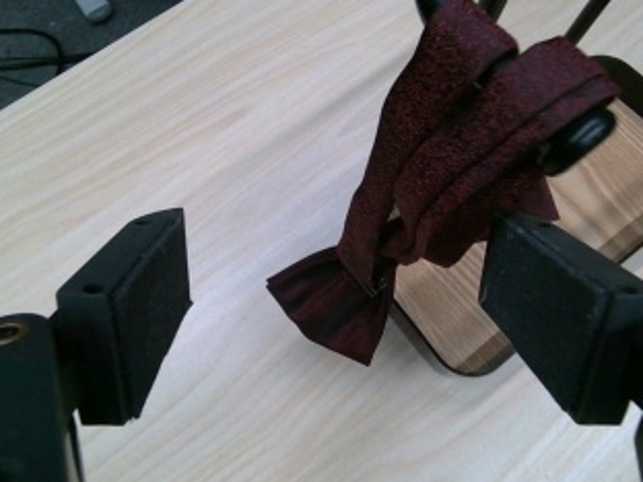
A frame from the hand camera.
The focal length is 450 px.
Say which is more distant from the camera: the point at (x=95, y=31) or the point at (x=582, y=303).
point at (x=95, y=31)
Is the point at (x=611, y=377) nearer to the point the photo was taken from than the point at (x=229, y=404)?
yes
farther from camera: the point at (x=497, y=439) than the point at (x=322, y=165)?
no
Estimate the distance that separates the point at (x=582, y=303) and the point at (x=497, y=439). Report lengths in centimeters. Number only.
18.4
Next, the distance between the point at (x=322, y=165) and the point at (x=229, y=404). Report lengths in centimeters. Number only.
15.3
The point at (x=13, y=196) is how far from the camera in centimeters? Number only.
28.9
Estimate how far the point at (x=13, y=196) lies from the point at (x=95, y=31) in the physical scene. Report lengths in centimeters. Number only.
109.0
